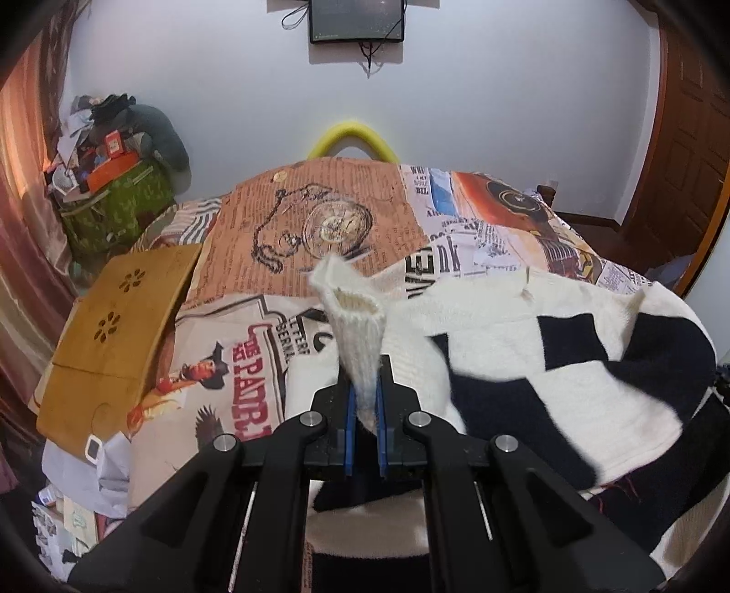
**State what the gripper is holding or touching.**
The gripper is holding a piece of white knitted fabric between its jaws.

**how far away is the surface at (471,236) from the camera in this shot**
39.1 cm

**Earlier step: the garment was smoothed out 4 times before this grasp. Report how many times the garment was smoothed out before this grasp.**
4 times

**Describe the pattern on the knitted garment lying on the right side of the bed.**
It has a pattern of large black and white blocks.

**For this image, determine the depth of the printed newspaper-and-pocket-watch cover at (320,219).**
50.0 cm

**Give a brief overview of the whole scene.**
This is a bedroom with a bed in the middle, clothing on top of it and a gripper in the foreground. A dark screen is mounted on the pale wall, with a brown door on the right and curtains on the left. A pile of assorted items sits on a green container near the curtains.

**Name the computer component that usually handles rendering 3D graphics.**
The graphics processing unit (GPU)

